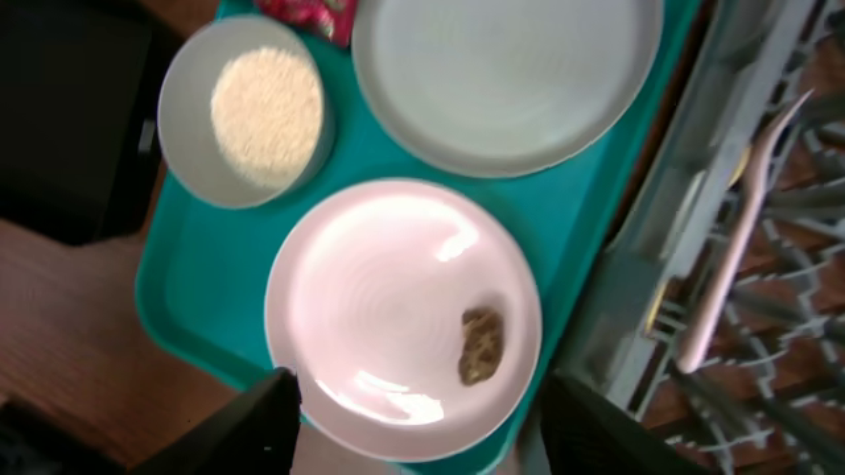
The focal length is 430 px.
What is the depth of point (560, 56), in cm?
27.0
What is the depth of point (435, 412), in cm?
29.3
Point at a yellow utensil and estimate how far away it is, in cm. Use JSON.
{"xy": [740, 238], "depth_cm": 20.9}
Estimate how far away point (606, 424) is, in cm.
6.6
